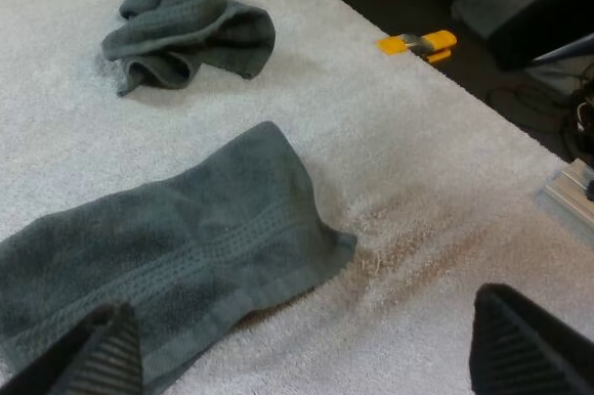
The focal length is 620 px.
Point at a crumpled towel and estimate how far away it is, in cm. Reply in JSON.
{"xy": [189, 33], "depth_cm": 59.8}
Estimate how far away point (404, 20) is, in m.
1.21
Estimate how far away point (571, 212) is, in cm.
59.2
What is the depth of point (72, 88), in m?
0.56
